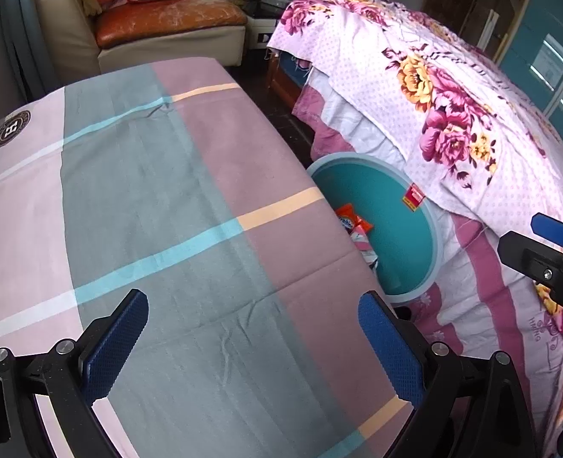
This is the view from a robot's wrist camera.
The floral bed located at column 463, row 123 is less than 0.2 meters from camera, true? No
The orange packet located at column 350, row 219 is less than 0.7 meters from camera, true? Yes
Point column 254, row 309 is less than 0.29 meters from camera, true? Yes
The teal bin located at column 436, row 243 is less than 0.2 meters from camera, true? No
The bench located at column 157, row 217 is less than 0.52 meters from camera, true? Yes
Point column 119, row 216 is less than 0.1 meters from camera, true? No
